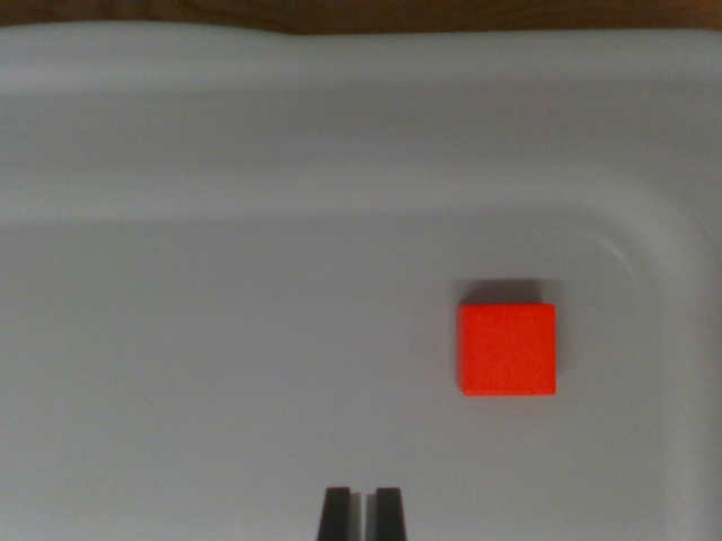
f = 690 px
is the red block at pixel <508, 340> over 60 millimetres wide No
